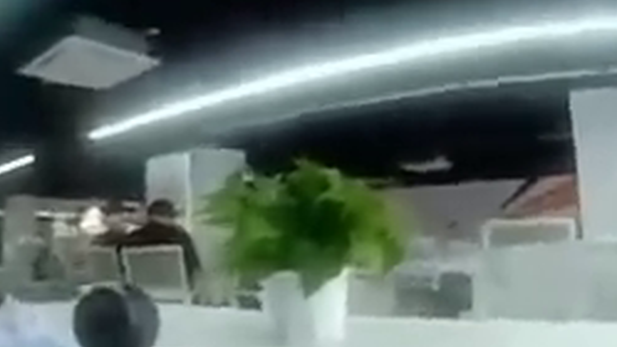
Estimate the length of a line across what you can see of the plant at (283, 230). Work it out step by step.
True size ≈ 28.4 cm
Opposite edges: (226, 248), (385, 200)
Apparent size = √((385 − 226)² + (248 − 200)²) = 166 px
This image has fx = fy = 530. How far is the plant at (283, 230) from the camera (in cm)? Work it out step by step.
Depth = focal length × true size / apparent size = 530 × 28.4 / 166 = 90.7 cm
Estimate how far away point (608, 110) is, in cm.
448.4
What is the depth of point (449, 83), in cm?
463.4
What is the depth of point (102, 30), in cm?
368.4
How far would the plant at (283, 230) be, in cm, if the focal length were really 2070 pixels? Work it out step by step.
Depth = focal length × true size / apparent size = 2070 × 28.4 / 166 = 354.1 cm
